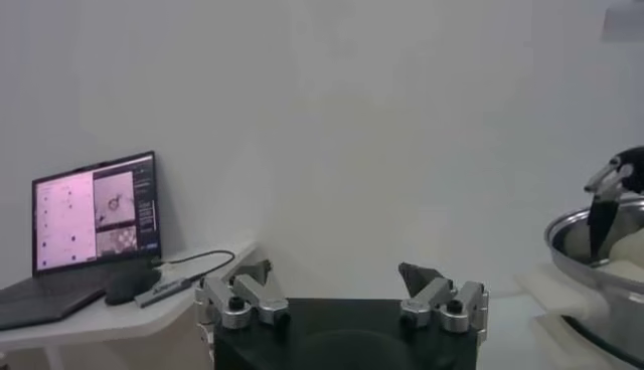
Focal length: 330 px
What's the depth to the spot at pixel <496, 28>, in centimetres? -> 62.2 cm.
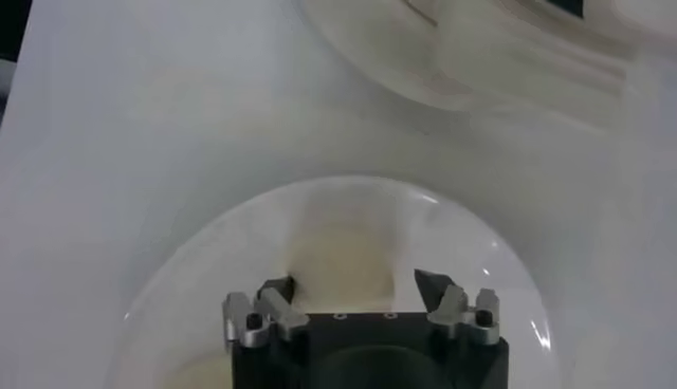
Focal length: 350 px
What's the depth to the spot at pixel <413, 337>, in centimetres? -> 14.9 cm.
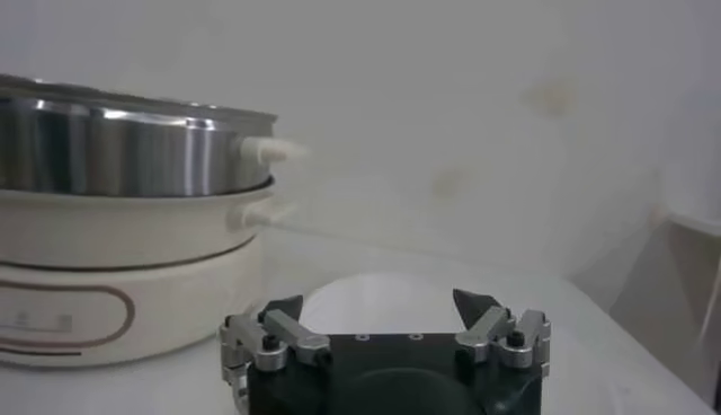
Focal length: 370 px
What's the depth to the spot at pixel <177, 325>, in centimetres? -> 31.9 cm.
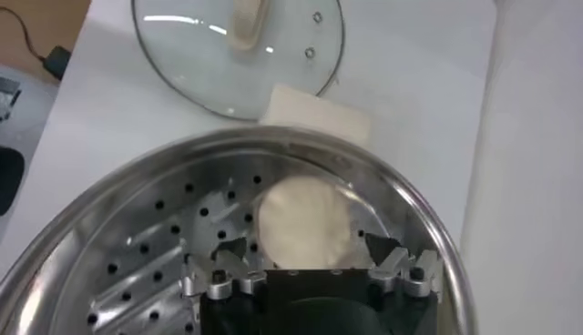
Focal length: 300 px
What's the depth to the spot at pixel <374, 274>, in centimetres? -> 15.6 cm.
